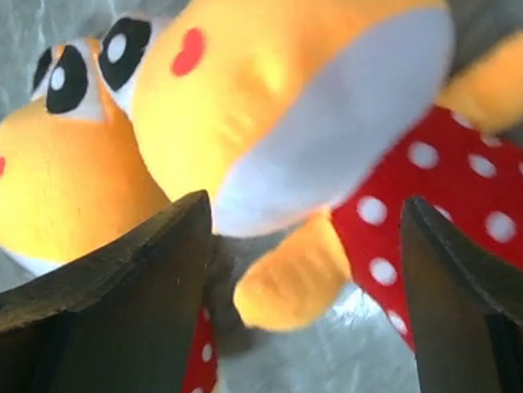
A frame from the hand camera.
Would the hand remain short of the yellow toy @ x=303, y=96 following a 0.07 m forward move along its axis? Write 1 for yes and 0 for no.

0

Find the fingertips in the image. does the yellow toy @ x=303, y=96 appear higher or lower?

higher

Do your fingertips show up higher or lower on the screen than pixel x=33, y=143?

lower

